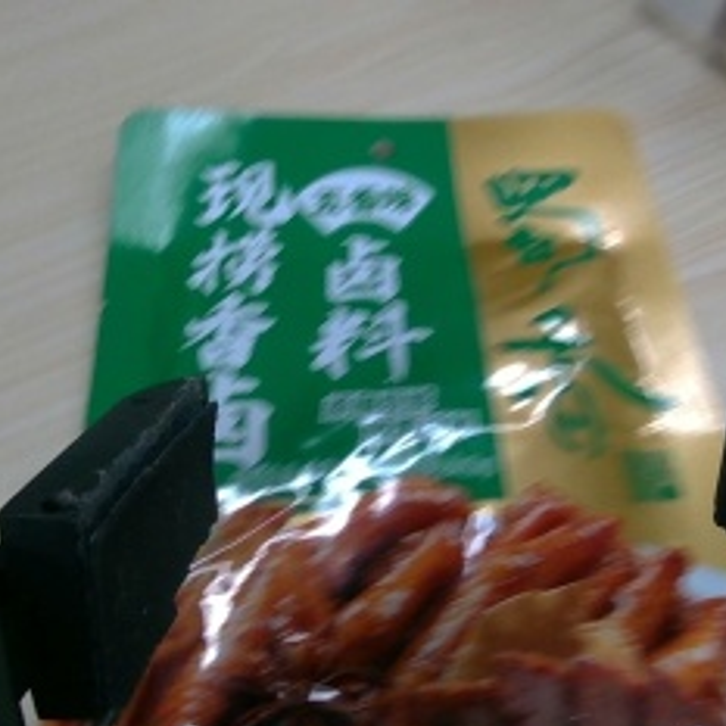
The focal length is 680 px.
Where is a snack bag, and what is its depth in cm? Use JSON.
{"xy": [400, 272], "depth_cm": 19.2}
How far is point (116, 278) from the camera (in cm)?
19.0
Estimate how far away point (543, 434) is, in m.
0.166
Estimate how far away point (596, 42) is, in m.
0.260
